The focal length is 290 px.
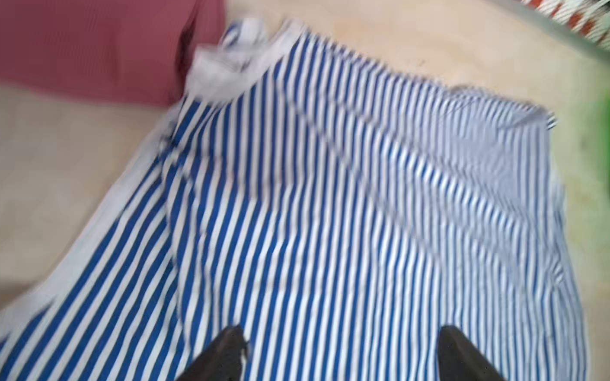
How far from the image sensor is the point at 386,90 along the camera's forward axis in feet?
0.949

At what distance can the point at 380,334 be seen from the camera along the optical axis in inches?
9.64

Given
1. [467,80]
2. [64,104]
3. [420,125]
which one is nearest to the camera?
[64,104]

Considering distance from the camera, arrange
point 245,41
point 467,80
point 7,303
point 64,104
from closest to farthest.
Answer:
point 7,303 → point 64,104 → point 245,41 → point 467,80

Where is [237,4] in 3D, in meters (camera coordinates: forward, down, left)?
(0.268, -0.160, 0.060)

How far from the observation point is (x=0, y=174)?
0.686ft

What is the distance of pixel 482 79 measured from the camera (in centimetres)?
32.7

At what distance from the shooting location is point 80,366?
201 millimetres

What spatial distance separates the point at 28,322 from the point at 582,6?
720 millimetres

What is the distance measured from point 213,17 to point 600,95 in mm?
536

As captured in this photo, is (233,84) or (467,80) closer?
(233,84)

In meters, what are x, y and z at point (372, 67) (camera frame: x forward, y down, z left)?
(0.290, -0.119, -0.071)

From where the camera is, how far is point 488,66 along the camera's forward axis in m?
0.334

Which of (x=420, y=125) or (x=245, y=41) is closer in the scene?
(x=245, y=41)

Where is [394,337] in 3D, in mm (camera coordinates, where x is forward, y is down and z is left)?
(248, 117, -77)

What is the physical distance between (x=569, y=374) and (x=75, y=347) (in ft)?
1.423

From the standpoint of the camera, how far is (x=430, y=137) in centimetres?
29.4

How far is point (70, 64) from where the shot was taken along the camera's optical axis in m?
0.212

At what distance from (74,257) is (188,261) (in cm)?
6.7

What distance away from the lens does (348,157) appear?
0.267 m

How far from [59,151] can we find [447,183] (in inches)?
12.63

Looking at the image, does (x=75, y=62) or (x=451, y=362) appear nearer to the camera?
(x=451, y=362)

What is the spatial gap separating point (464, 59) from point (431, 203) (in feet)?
0.587
